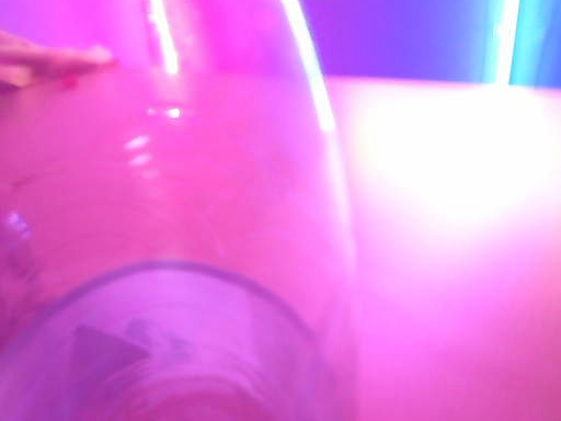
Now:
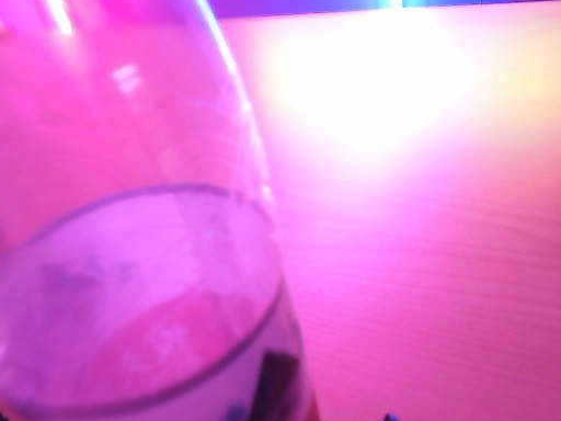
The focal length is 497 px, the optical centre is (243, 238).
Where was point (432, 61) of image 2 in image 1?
[526, 149]
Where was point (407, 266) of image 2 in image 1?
[457, 375]
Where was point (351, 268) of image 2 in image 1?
[392, 362]
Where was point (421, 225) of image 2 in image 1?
[482, 329]
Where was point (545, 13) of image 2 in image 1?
out of view
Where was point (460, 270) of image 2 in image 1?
[519, 392]
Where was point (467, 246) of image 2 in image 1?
[532, 364]
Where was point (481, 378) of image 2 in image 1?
out of view
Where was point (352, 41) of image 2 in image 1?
[442, 115]
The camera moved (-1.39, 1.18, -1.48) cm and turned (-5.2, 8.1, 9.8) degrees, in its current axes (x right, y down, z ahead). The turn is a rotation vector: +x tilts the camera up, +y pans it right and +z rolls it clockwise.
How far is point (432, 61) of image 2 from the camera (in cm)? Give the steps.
Same point in image 1: (526, 149)
Lens distortion: small
With the camera's turn undone = (526, 149) rotated by (5.2, -8.1, -9.8) degrees = (423, 69)
Parallax in x = 423 - 432 = -9 px, too small to triangulate
Estimated depth ≈ 45.2 cm
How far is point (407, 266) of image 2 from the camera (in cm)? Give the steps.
Same point in image 1: (457, 375)
Lens distortion: small
With the camera's turn undone = (457, 375) rotated by (5.2, -8.1, -9.8) degrees = (390, 292)
Parallax in y = 292 - 266 = 26 px
Pixels from centre = 292 - 238 = 54 px
Depth = (focal length * move down - pixels from centre * move ahead) / parallax = (497 * 1.18 - 54 * (-1.48)) / 26 = (586.46 - (-79.92)) / 26 = 666.38 / 26 = 25.6 cm
